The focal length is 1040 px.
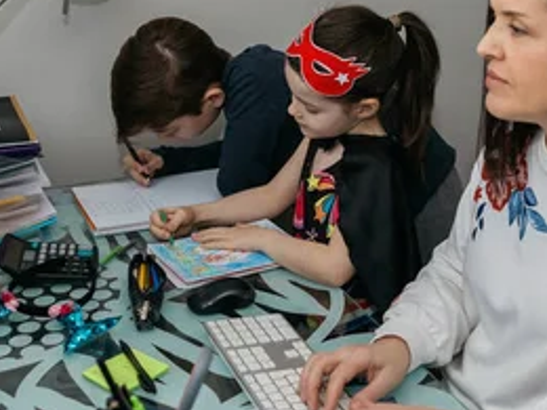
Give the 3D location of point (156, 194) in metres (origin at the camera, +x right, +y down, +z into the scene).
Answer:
(-0.20, -0.02, 1.80)

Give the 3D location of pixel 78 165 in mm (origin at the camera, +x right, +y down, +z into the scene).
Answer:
(-407, -84, 2172)

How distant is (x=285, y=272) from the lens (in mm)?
1471

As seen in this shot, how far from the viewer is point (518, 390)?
4.11 ft

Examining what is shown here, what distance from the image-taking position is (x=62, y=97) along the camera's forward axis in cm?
210

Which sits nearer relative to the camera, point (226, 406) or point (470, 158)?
point (226, 406)

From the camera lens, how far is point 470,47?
242 centimetres

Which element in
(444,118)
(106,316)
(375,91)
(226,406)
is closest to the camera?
(226,406)

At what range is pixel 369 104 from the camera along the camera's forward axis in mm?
1577

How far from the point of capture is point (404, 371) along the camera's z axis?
1183 mm

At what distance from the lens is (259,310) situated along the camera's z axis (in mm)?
1353

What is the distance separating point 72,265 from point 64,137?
758mm

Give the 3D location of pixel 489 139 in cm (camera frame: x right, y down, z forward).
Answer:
(27, -8, 132)

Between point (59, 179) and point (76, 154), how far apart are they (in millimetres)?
64

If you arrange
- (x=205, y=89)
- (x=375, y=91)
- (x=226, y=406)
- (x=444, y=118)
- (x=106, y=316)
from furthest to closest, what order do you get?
(x=444, y=118) > (x=205, y=89) > (x=375, y=91) > (x=106, y=316) > (x=226, y=406)

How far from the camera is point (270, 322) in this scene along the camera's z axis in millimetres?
1278

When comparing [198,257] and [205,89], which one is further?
[205,89]

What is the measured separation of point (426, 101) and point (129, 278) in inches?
21.6

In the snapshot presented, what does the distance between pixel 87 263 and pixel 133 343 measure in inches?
9.0

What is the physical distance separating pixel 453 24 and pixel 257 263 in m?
1.14

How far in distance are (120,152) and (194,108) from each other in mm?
340

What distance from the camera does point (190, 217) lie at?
1.65 metres

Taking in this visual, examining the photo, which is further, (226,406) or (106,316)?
(106,316)
